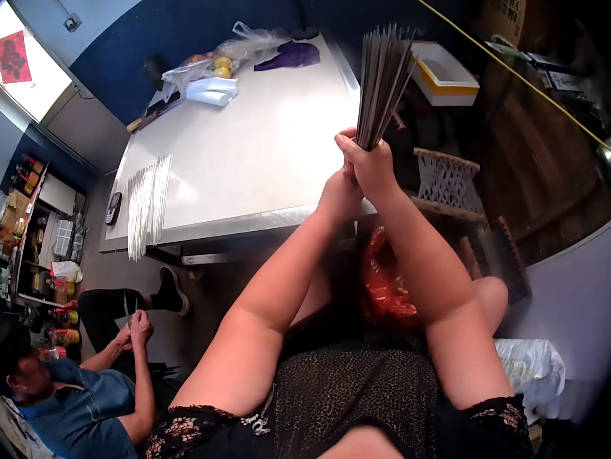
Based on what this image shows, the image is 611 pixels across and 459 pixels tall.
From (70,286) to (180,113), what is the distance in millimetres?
1575

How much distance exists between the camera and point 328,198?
0.389 meters

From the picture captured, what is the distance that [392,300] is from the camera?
0.591 meters

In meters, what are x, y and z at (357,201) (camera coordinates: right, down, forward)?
(0.089, -0.046, 0.390)

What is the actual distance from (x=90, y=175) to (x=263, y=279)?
81.66 inches

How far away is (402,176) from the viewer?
106.2 centimetres

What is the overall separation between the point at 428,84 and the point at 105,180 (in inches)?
89.91

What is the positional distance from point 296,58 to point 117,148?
5.550ft

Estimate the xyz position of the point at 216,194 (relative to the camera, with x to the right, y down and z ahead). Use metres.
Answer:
(-0.207, -0.080, 0.513)

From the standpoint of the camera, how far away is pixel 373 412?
0.199m

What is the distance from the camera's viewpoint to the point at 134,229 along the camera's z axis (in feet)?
1.713

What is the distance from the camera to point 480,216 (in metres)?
0.639

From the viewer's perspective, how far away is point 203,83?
0.623 m

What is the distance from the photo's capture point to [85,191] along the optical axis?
1359 millimetres

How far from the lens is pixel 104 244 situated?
0.542 metres

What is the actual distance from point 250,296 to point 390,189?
244 millimetres

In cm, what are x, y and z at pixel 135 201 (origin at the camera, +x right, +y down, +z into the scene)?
(-50.5, -8.1, 56.2)

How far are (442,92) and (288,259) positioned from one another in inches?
34.22
